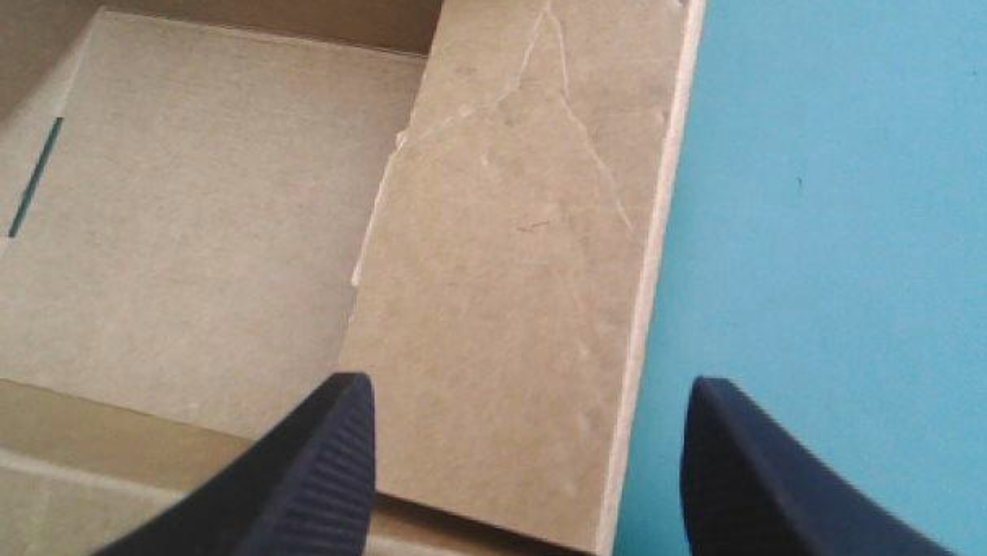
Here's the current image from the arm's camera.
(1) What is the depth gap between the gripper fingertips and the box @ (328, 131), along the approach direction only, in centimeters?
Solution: Roughly 24.1 cm.
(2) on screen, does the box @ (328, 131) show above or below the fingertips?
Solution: Above.
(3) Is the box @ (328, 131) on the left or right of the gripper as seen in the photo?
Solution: Left.
